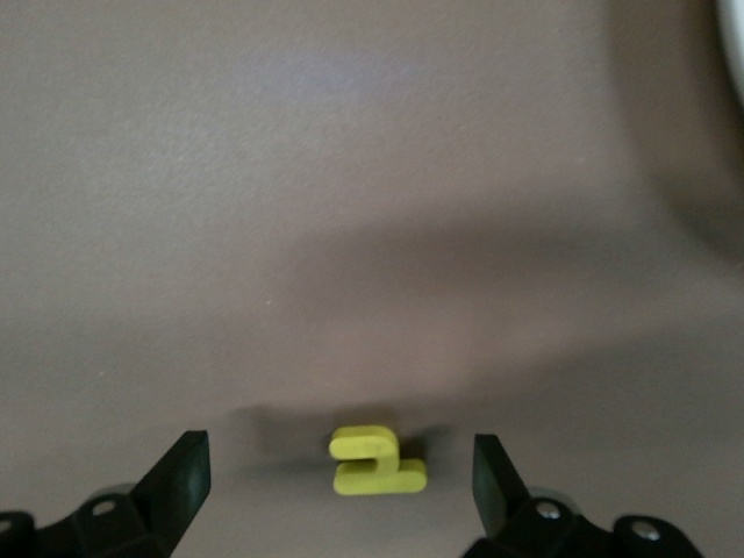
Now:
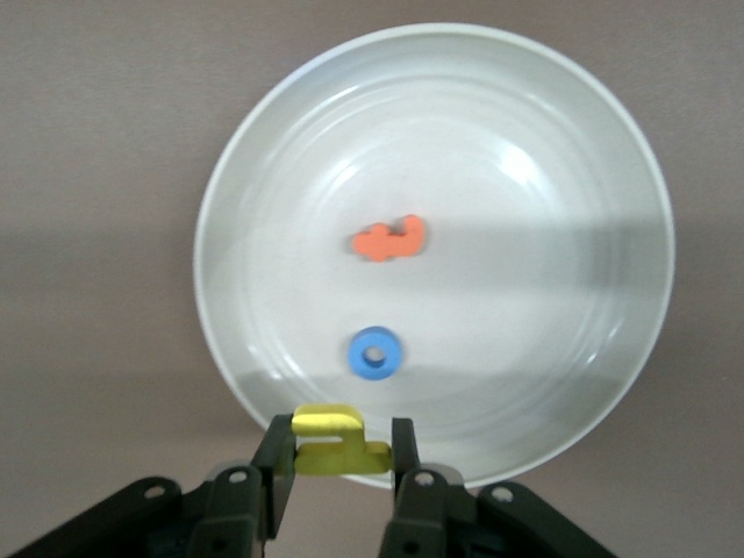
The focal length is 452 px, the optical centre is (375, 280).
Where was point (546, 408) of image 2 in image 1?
out of view
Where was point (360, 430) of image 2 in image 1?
moved
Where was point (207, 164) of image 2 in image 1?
out of view
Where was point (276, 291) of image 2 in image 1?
out of view
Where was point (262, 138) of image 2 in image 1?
out of view
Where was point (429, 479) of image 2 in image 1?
on the gripper
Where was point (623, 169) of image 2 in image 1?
out of view
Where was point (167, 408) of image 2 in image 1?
[584, 283]
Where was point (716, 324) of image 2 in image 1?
out of view
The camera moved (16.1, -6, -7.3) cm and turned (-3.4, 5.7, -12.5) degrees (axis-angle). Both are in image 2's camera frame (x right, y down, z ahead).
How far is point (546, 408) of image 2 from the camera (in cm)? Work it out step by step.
In image 1: out of view, so can't triangulate
Depth ≈ 21.2 cm
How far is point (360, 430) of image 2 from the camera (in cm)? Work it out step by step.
In image 1: it moved, so can't triangulate
Depth ≈ 14.8 cm
